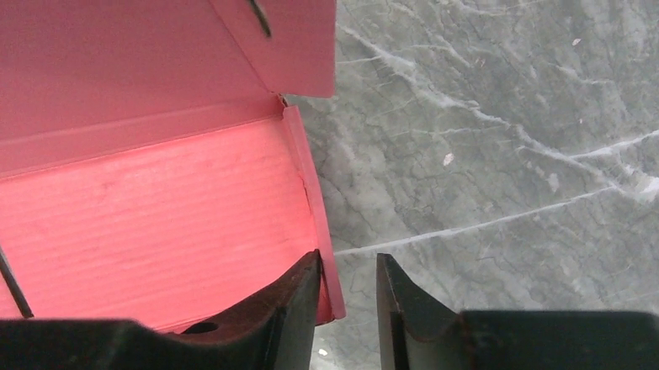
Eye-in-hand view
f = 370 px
Is the tool tip left of the cardboard at (162, 208)? Return JSON.
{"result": false}

Along the gripper's pointing direction, how far is the fingertip plane from the cardboard at (162, 208)? Use cm. Return JSON.
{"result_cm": 1.3}

